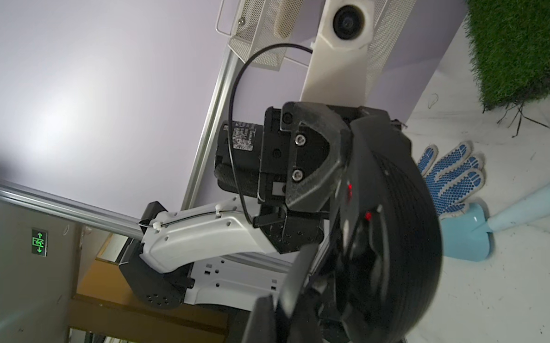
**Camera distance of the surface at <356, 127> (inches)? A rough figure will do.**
Maybe 5 inches.

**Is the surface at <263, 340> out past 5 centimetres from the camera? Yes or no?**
yes

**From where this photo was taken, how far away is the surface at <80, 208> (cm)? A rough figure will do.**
Roughly 86 centimetres from the viewpoint.

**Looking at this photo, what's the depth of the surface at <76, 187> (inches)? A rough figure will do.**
It's about 33 inches away.

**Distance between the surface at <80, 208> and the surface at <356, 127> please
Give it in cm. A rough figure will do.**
The distance is about 91 centimetres.

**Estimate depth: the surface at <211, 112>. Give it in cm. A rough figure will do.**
That's 70 centimetres.

